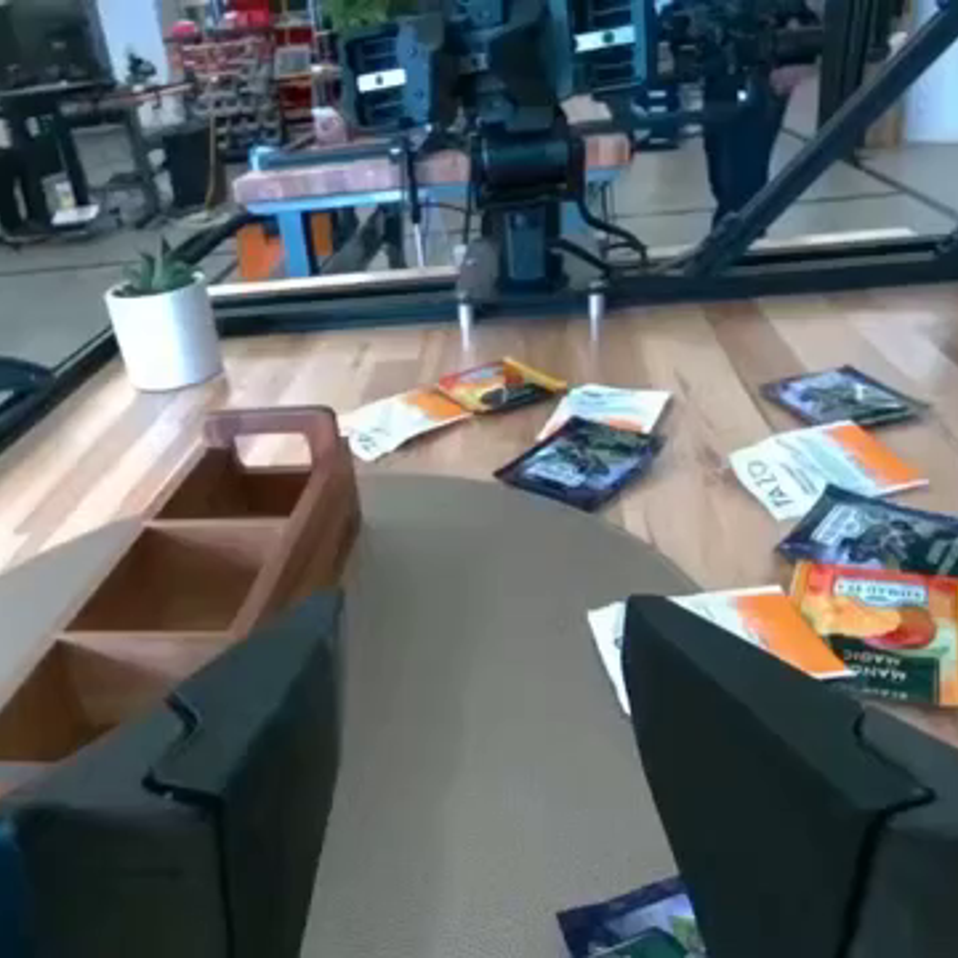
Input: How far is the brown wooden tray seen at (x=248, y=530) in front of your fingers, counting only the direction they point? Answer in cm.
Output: 25.1
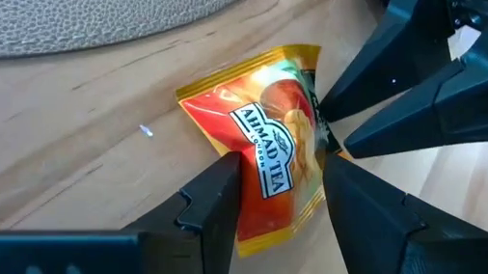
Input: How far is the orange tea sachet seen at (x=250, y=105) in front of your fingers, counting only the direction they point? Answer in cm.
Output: 0.7
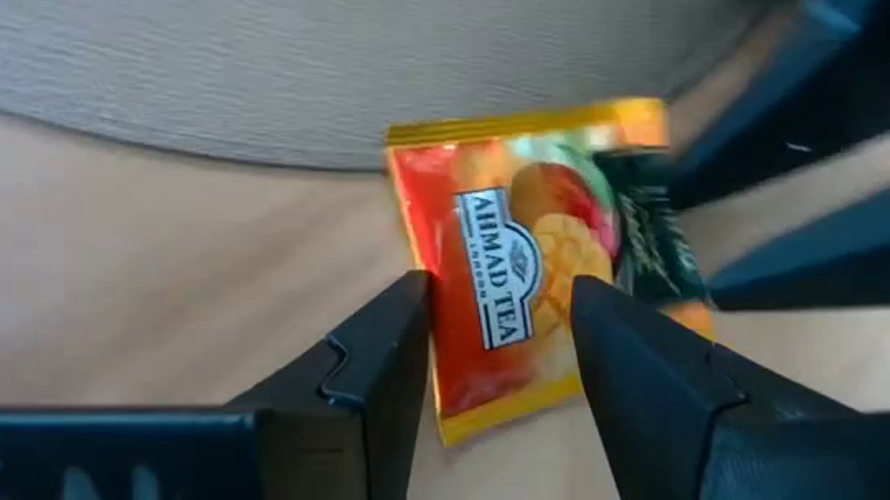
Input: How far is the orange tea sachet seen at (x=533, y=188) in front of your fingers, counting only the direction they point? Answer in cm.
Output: 1.6
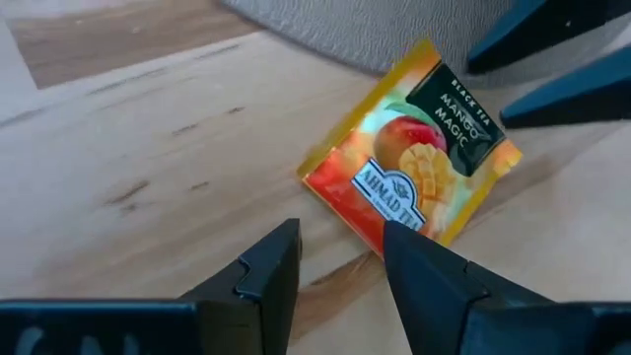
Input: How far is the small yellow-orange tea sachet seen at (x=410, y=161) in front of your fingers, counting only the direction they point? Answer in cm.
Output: 2.0
